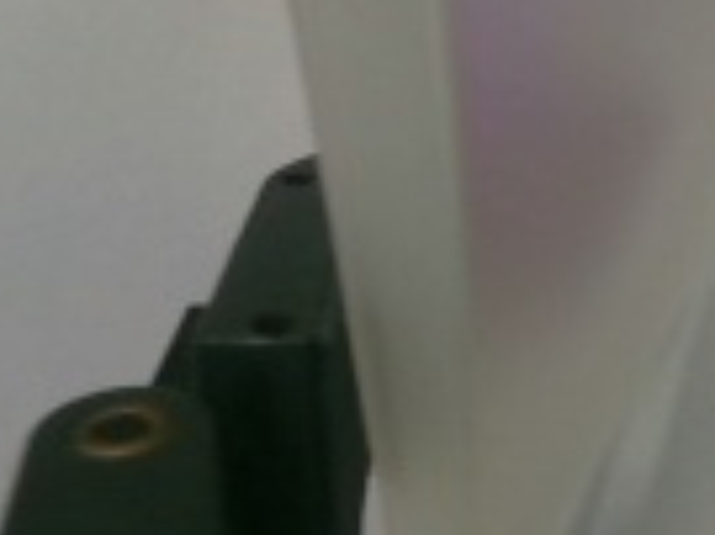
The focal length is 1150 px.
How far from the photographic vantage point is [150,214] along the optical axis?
174mm

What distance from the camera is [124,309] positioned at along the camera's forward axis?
0.167m

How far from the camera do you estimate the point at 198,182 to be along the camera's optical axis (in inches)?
6.92

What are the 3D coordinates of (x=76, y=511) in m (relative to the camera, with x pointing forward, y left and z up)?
(0.066, 0.015, -0.013)

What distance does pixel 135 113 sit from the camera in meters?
0.183

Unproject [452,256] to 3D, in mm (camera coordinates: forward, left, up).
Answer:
(76, -6, 1)

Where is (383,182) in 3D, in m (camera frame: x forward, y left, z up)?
(0.073, -0.002, 0.006)

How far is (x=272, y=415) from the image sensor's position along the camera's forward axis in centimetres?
7.7

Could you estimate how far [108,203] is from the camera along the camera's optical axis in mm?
176

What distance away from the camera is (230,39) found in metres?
0.188

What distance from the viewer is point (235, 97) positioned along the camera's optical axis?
0.183 metres

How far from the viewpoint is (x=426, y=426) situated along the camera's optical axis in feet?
0.292
